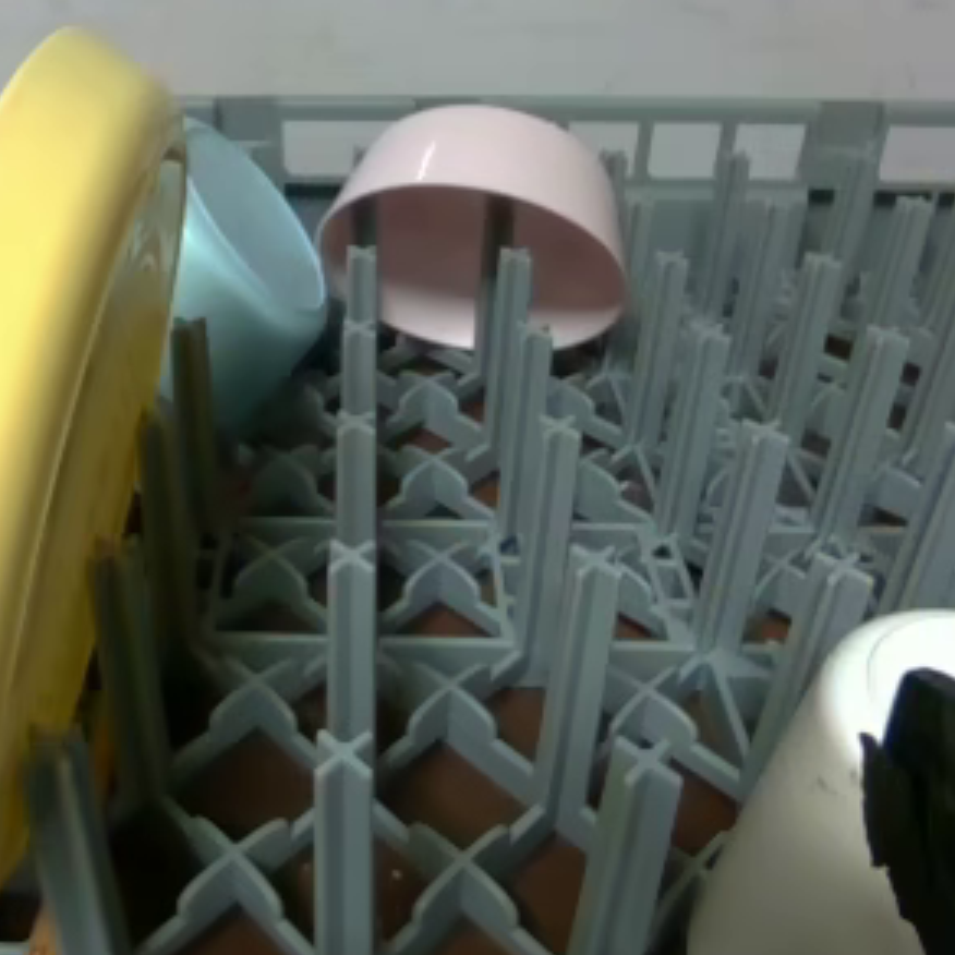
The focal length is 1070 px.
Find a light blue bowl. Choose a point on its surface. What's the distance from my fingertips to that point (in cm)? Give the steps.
Where the fingertips would meet: at (331, 774), depth ≈ 9.5 cm
Light blue bowl: at (253, 289), depth ≈ 35.9 cm
Ahead = object depth - fingertip depth = 35.9 - 9.5 = 26.4 cm
Right of the fingertips ≈ -2.7 cm
Down from the fingertips ≈ -6.7 cm
Straight-line distance = √(ahead² + right² + down²) = √(26.4² + (-2.7)² + (-6.7)²) = 27.4 cm
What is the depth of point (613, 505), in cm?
37.5
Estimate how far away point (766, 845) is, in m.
0.191
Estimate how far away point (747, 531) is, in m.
0.294
